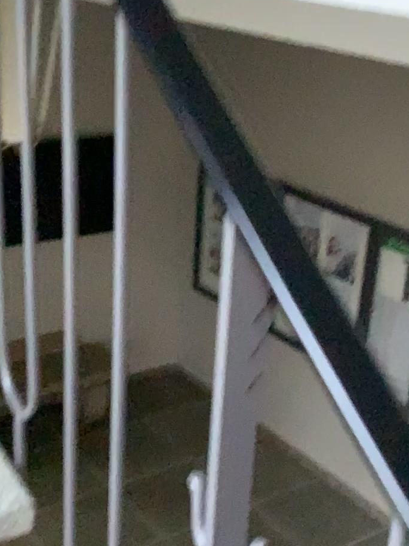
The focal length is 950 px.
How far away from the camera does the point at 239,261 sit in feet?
2.51

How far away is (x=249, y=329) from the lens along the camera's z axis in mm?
816

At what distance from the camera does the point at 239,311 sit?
80 centimetres

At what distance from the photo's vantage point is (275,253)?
73 centimetres

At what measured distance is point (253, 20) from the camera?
1.80 meters

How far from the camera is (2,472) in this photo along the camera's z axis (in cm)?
143
